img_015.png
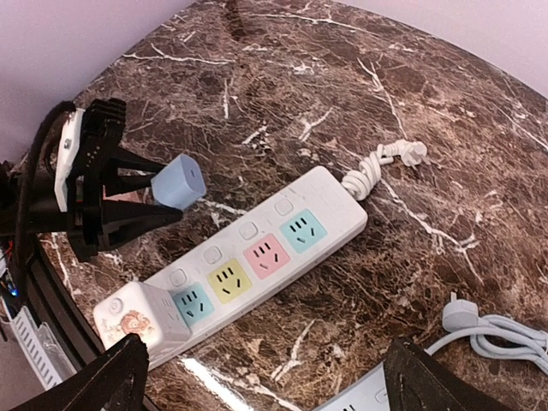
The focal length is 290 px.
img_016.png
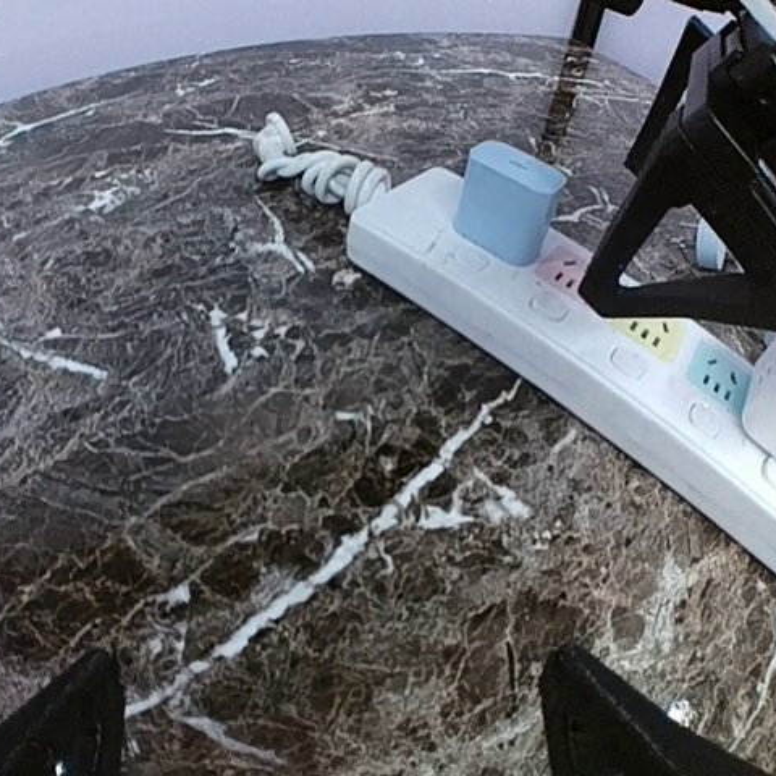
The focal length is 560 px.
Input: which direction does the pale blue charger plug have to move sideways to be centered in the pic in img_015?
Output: right
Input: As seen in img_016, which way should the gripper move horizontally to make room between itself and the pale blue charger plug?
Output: left
